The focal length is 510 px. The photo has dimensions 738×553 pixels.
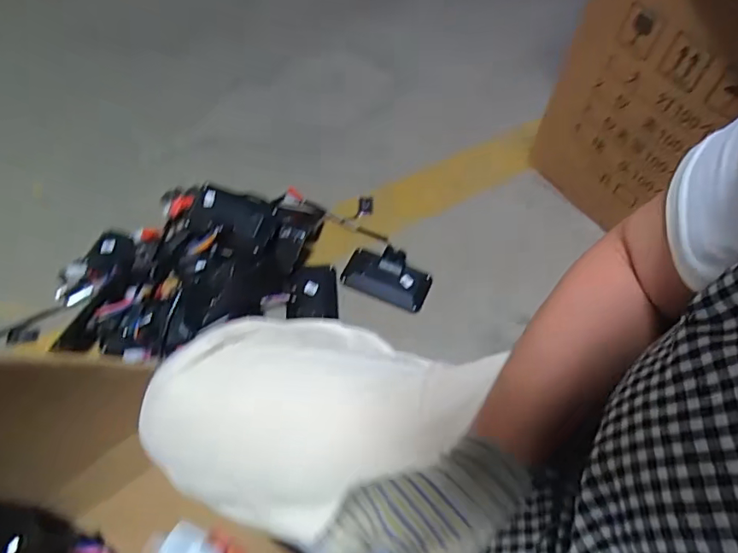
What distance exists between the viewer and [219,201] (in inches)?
36.86

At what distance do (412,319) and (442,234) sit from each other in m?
0.183

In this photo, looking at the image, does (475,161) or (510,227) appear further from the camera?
(475,161)

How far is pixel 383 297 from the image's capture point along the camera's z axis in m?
0.956

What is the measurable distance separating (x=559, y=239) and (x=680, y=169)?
2.349 ft

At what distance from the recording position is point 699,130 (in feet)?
2.530

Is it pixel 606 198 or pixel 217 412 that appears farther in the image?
pixel 606 198

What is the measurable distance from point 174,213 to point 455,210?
56.5 centimetres

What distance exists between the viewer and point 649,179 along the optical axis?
35.35 inches

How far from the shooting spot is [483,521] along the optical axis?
26.1 cm

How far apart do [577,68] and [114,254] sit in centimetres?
93.1

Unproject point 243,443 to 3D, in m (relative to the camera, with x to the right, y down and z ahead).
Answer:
(-0.095, 0.127, 0.389)

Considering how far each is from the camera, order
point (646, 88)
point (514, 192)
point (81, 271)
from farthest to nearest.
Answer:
1. point (514, 192)
2. point (81, 271)
3. point (646, 88)

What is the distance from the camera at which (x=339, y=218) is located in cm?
107.3

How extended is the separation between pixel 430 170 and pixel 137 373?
950 millimetres

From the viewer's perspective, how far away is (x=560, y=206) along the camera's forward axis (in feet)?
3.321

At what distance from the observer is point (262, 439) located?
390 millimetres

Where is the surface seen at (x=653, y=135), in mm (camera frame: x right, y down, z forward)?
(484, -241, 844)

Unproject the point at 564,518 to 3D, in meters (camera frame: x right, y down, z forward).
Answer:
(0.108, 0.134, 0.276)

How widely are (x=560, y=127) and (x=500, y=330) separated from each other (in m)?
0.427

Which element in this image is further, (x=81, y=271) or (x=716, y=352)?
(x=81, y=271)

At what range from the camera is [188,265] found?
0.950m

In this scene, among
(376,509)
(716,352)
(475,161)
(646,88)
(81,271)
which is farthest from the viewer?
(475,161)
